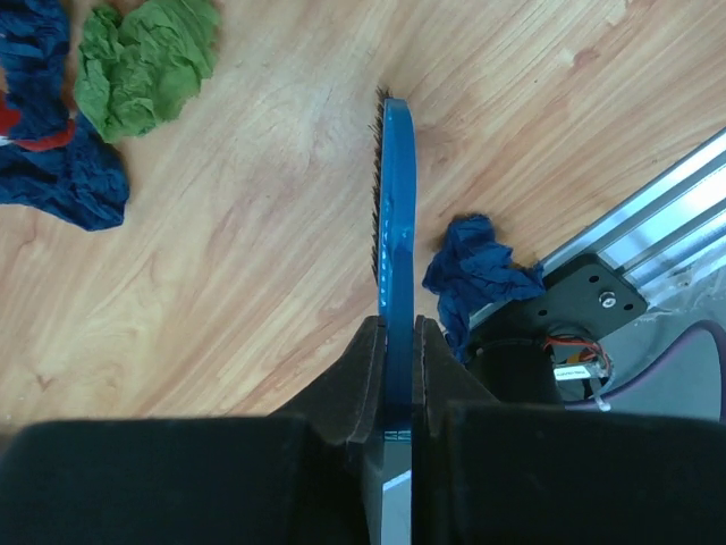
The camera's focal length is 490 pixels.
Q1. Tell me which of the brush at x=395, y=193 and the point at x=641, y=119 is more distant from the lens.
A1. That's the point at x=641, y=119.

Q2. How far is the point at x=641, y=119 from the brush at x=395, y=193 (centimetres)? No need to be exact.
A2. The distance is about 18 cm.

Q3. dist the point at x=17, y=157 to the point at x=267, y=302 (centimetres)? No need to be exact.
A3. Close to 15 cm.

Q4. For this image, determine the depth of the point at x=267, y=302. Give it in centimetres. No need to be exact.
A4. The depth is 33 cm.

